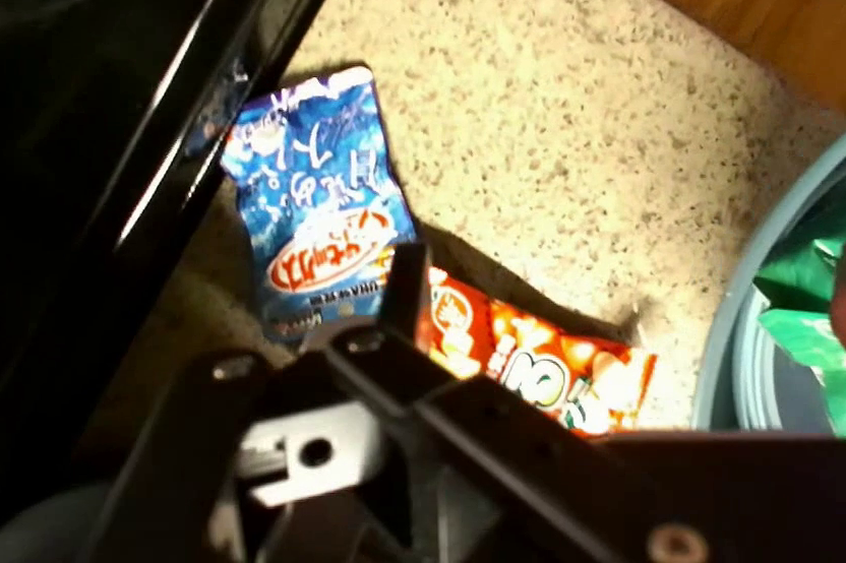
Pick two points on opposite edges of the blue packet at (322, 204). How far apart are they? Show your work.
Physical span ≈ 7.7 cm
Edges: (246, 226), (398, 183)
Span in pixels = √((398 − 246)² + (226 − 183)²) = 158 px
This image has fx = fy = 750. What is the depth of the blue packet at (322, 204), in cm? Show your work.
Depth = focal length × physical span / span in pixels = 750 × 7.7 / 158 = 36.6 cm
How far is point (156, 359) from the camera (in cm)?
39.2
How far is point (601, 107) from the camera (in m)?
0.357
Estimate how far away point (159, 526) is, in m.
0.080
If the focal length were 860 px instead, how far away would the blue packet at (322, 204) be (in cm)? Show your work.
Depth = focal length × physical span / span in pixels = 860 × 7.7 / 158 = 41.9 cm
